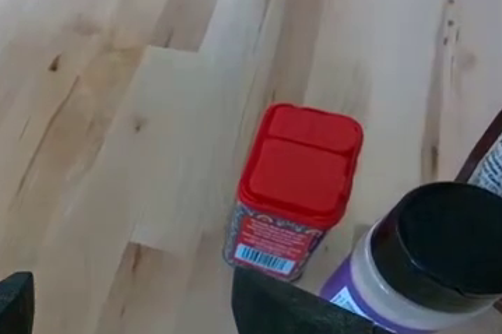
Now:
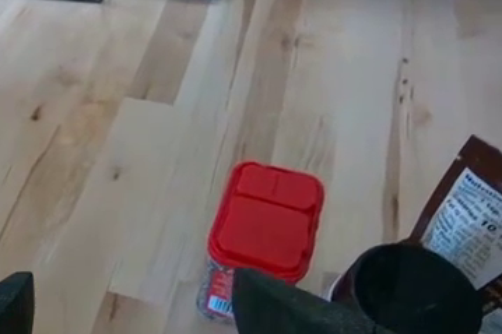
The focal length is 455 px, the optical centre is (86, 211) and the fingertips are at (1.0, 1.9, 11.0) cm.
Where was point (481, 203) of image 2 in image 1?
out of view
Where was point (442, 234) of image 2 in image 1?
[491, 177]
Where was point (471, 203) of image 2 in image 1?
out of view
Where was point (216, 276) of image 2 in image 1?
[245, 221]
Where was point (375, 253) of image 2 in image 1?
[421, 193]
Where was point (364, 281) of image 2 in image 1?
[410, 220]
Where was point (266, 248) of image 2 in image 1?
[300, 191]
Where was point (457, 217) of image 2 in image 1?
out of view
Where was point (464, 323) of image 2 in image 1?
out of view
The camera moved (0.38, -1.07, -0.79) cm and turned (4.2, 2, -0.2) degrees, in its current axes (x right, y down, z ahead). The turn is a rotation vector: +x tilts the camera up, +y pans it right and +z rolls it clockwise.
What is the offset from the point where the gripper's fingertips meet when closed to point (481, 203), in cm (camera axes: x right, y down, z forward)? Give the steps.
Same point in image 1: out of view, so can't triangulate
Estimated depth ≈ 19.9 cm
Right of the camera ≈ 17.5 cm
Down from the camera ≈ -0.4 cm
Offset = (right, down, depth) - fingertips = (17.5, -0.4, 19.9) - (1.0, 1.9, 11.0) = (16.5, -2.3, 8.9) cm
Between the fingers? no
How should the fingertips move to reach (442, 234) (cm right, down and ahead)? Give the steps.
Same point in image 1: (491, 177)
Lens distortion: small
Without the rotation = (491, 177) rotated by (-4.2, -2, 0.2) degrees = (462, 212)
Disparity in y = 212 - 234 = -22 px
Pixels from centre = 212 - 211 = 1 px
Depth = (focal length × move down - pixels from centre × move ahead) / disparity = (455 × (-1.07) - 1 × (-0.79)) / (-22) = (-486.85 - (-0.79)) / (-22) = -486.06 / (-22) = 22.1 cm
Right of the camera ≈ 17.5 cm
Down from the camera ≈ 1.1 cm
Offset = (right, down, depth) - fingertips = (17.5, 1.1, 22.1) - (1.0, 1.9, 11.0) = (16.5, -0.8, 11.1) cm
Between the fingers? no
